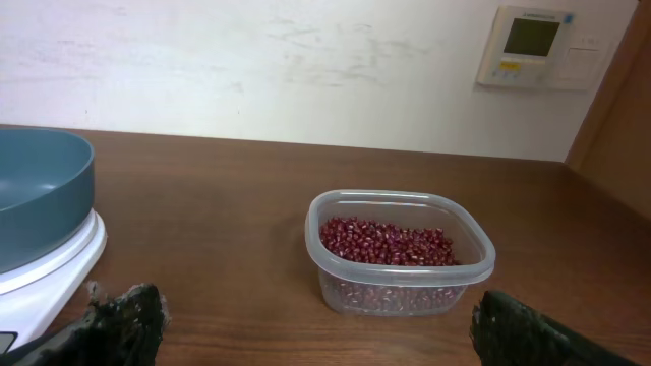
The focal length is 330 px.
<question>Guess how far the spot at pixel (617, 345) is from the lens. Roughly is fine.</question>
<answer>Approx. 30 centimeters</answer>
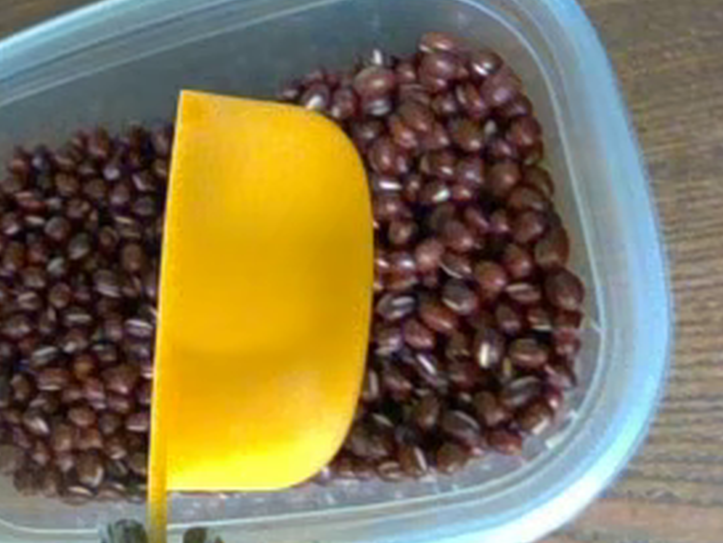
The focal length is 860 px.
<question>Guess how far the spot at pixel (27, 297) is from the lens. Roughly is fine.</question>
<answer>Approx. 20 centimeters</answer>
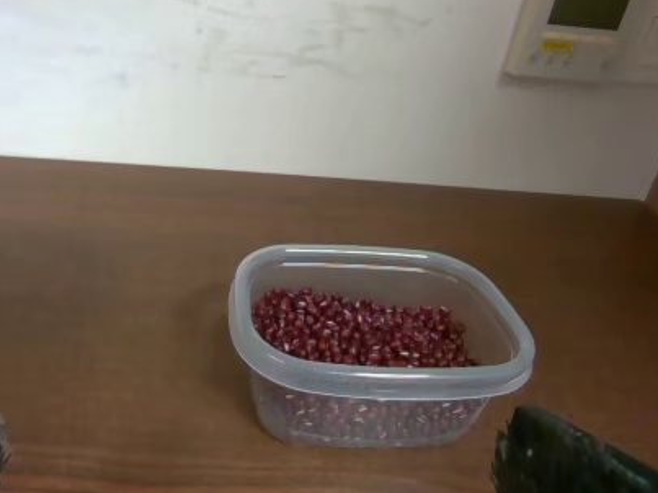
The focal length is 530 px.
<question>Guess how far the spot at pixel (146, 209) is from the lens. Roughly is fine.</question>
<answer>Approx. 51 centimeters</answer>
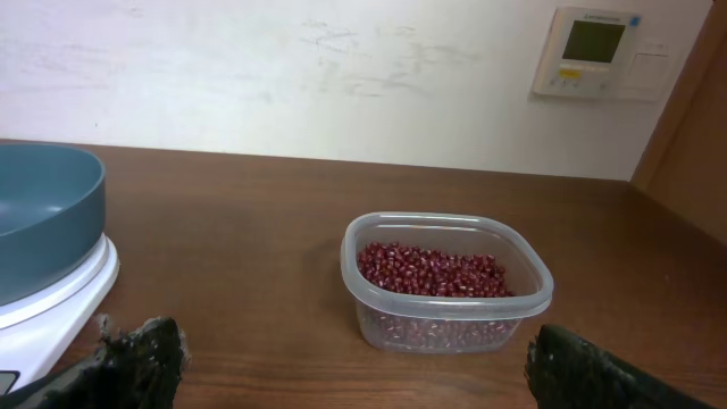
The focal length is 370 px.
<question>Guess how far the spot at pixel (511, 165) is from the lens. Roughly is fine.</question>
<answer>Approx. 66 centimeters</answer>
